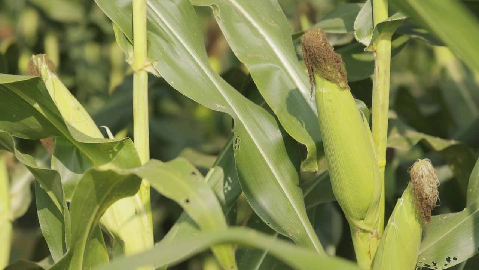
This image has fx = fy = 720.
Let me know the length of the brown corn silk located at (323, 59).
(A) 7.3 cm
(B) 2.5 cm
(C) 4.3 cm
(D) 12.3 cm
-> A
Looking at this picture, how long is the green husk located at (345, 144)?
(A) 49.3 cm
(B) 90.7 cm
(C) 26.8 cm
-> C
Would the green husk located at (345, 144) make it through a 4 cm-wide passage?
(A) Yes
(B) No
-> B
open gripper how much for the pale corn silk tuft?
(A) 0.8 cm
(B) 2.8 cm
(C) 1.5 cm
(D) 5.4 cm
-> B
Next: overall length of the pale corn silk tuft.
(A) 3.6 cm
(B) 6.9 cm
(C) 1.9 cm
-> B
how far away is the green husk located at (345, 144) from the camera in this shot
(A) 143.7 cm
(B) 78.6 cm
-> B
